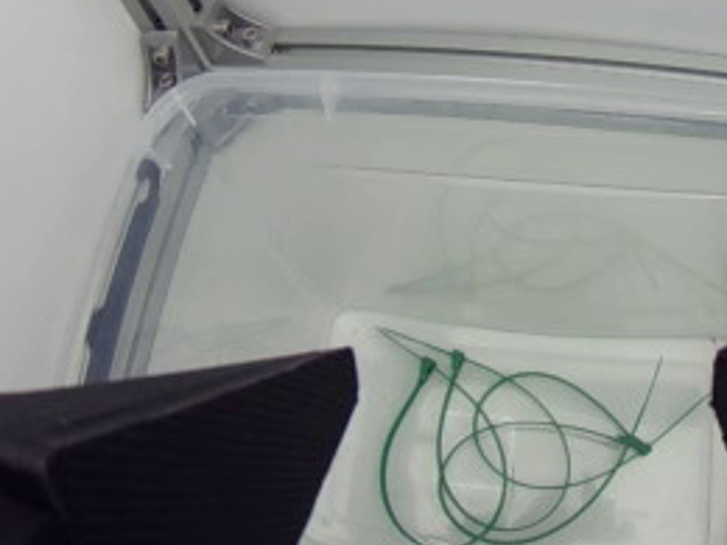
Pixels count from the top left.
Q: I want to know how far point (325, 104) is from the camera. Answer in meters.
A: 0.209
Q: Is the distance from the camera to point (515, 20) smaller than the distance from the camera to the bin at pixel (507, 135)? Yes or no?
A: no
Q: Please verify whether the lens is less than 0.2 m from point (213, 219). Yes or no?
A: no
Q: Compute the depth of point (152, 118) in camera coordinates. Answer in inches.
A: 8.8
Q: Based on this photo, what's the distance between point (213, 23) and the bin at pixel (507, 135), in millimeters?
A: 270
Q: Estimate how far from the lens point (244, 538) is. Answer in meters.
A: 0.085
